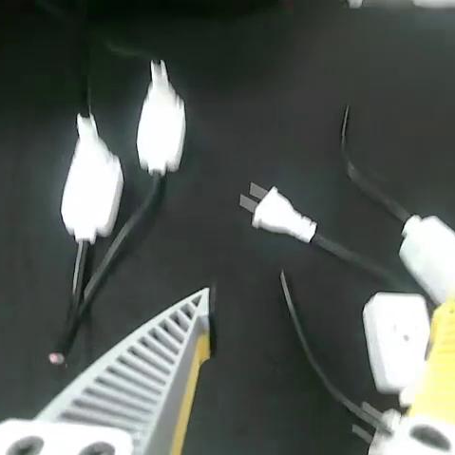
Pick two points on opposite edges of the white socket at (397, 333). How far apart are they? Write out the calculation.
Physical size: about 4.8 cm
Edge pixels: (392, 293), (405, 387)
Size in the image = sqrt((405 - 392)^2 + (387 - 293)^2) = 95 px
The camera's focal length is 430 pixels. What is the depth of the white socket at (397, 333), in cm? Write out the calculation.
Depth = focal length * physical size / size in the image = 430 * 4.8 / 95 = 21.7 cm
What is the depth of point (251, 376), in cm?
22.9
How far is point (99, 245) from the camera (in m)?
0.262
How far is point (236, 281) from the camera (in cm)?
25.6
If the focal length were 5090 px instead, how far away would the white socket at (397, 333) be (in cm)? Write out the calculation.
Depth = focal length * physical size / size in the image = 5090 * 4.8 / 95 = 257.2 cm
